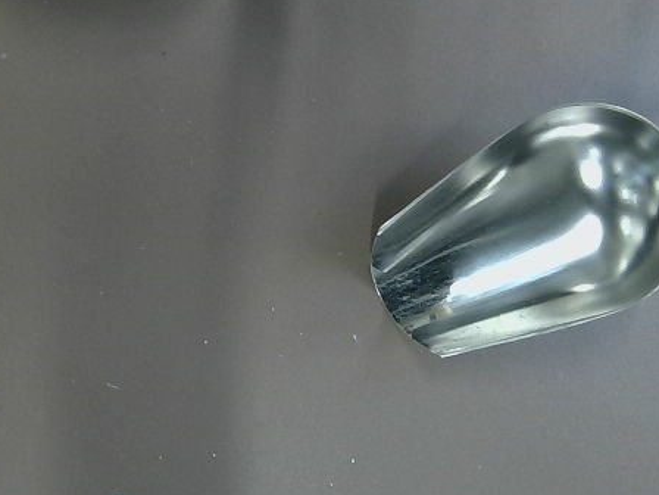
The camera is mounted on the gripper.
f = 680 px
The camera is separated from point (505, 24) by 13.4 in.
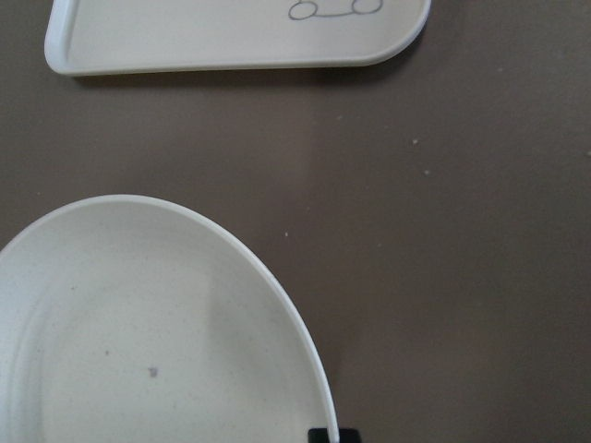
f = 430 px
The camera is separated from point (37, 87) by 14.5 in.
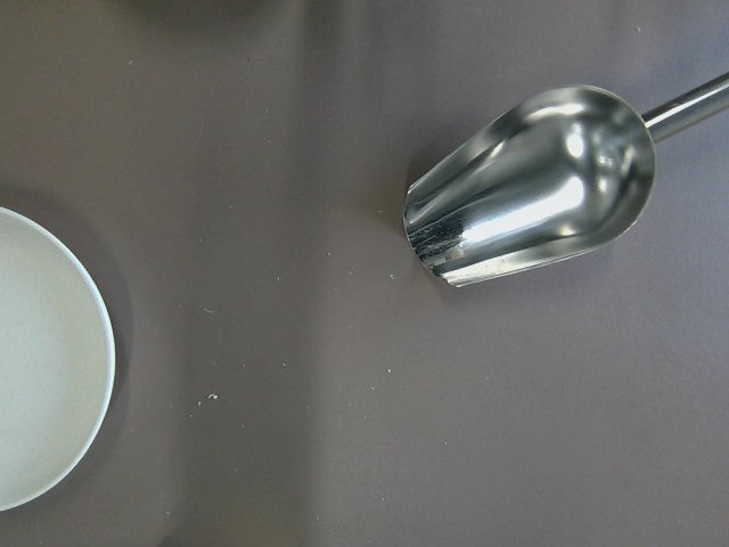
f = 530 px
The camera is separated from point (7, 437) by 13.9 in.
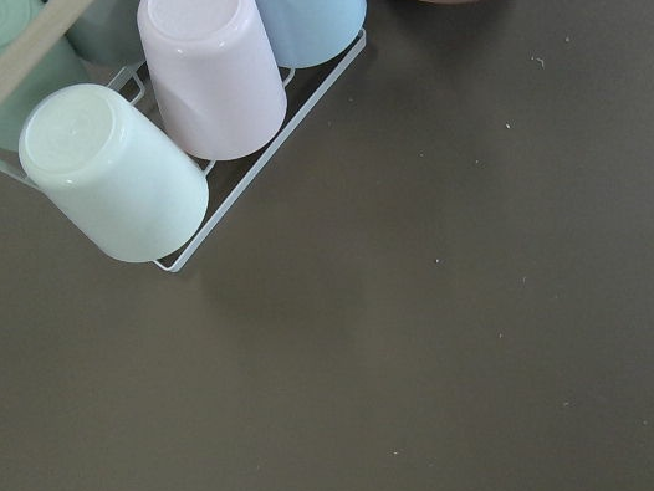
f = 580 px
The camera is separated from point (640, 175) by 16.0 in.
